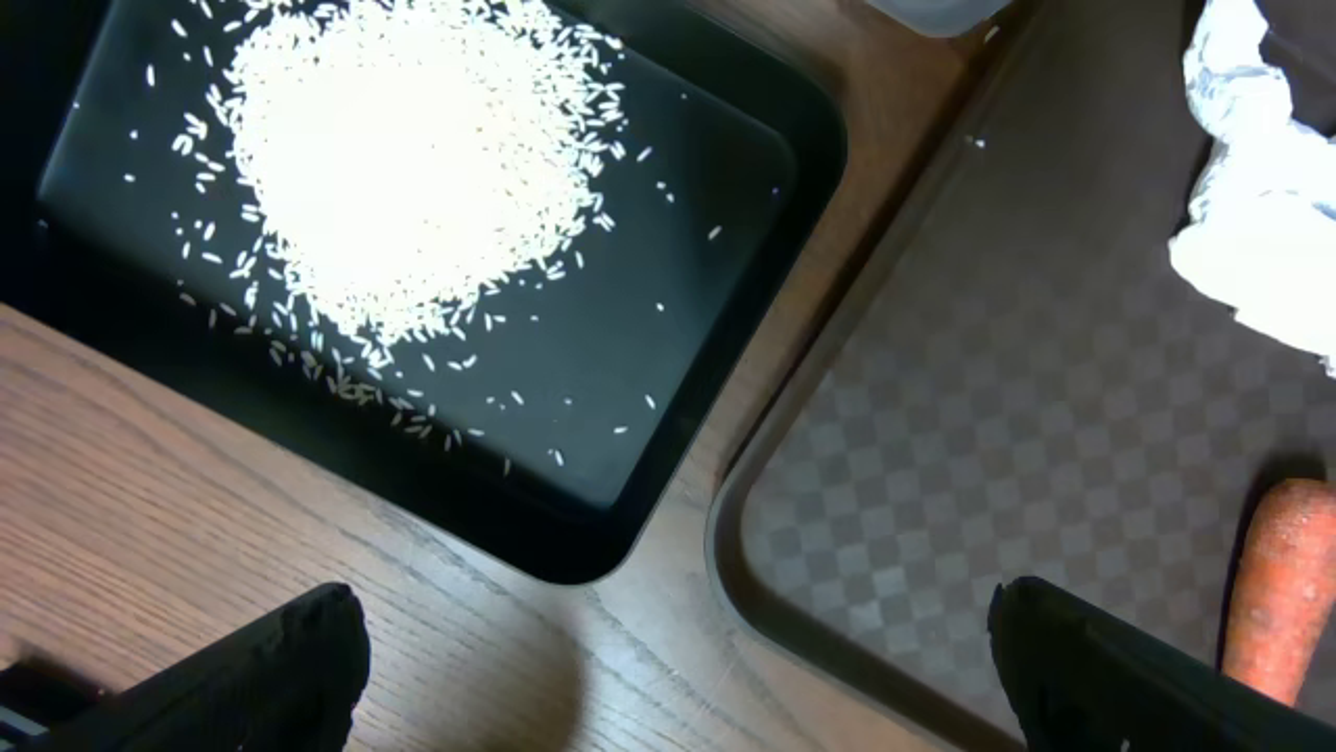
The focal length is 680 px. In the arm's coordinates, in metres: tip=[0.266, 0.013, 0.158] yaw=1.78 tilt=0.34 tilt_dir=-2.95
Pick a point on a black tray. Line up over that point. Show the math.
Black tray: at (735, 118)
Going straight down, the gripper lands at: (667, 415)
Gap right in the image ≈ 0.023 m
Gap up in the image ≈ 0.111 m
Image right, in the arm's axes = (cos(yaw), sin(yaw)) = (cos(1.78), sin(1.78)) = (-0.208, 0.978)
Image up, in the arm's axes = (-sin(yaw), cos(yaw)) = (-0.978, -0.208)
Move = gap right × image right + gap up × image up = 0.023 × (-0.208, 0.978) + 0.111 × (-0.978, -0.208) = (-0.113, -0.001) m
Goal = tip + move = (0.266, 0.013) + (-0.113, -0.001) = (0.153, 0.012) m
Length of the move = √((-0.113)² + (-0.001)²) = 0.113 m
Lined up already (within 0.02 m)? 0.113 ≥ 0.02, so no
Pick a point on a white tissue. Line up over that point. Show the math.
White tissue: at (1255, 249)
Going straight down, the gripper lands at: (667, 415)
Gap right in the image ≈ 0.211 m
Gap up in the image ≈ 0.067 m
Image right, in the arm's axes = (cos(yaw), sin(yaw)) = (cos(1.78), sin(1.78)) = (-0.208, 0.978)
Image up, in the arm's axes = (-sin(yaw), cos(yaw)) = (-0.978, -0.208)
Move = gap right × image right + gap up × image up = 0.211 × (-0.208, 0.978) + 0.067 × (-0.978, -0.208) = (-0.109, 0.192) m
Goal = tip + move = (0.266, 0.013) + (-0.109, 0.192) = (0.157, 0.205) m
Length of the move = √((-0.109)² + 0.192²) = 0.221 m
Lined up already (within 0.02 m)? 0.221 ≥ 0.02, so no
